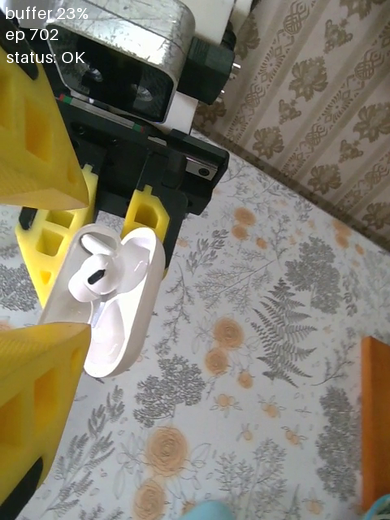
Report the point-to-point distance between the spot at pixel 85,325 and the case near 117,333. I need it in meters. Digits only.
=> 0.031
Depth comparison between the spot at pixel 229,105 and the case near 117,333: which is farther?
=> spot at pixel 229,105
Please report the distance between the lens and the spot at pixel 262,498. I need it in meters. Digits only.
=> 0.304
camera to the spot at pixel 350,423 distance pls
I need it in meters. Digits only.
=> 0.383
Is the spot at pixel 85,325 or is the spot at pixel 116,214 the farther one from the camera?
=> spot at pixel 116,214
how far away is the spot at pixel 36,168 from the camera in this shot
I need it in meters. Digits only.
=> 0.063
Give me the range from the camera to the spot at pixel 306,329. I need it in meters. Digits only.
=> 0.441
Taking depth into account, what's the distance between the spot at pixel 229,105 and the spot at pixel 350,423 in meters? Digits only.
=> 0.591
